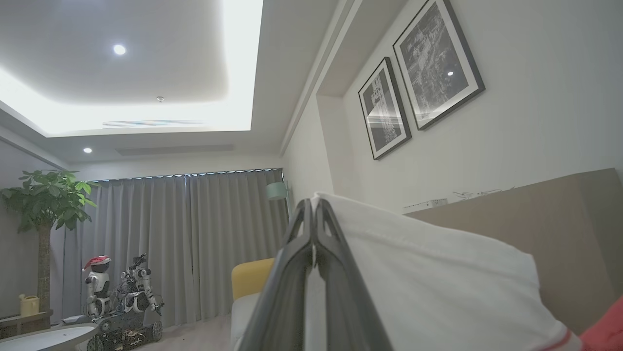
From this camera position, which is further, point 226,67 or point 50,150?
point 50,150

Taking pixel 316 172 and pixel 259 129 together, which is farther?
pixel 259 129

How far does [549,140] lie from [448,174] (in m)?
0.480

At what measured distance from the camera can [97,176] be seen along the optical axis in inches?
131.87

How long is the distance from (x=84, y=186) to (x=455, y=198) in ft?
12.410

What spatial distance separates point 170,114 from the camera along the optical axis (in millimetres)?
2891

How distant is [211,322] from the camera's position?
301.7 centimetres

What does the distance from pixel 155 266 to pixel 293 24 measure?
3.436m

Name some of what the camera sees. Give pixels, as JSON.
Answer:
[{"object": "garment", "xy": [438, 273]}]

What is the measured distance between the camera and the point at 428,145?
1.414 metres

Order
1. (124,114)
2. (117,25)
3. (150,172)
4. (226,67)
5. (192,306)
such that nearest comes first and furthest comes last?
(117,25)
(226,67)
(124,114)
(192,306)
(150,172)

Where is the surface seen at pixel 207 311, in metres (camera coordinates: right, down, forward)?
(-1.457, 1.750, 3.275)

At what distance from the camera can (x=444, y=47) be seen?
1.219m

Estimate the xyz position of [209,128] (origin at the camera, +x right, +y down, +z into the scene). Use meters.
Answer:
(-1.317, -0.736, 3.046)

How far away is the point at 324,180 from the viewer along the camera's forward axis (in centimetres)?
229.4

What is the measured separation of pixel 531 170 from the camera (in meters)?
0.909

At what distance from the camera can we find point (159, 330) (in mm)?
2684

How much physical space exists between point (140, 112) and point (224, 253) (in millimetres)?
2165
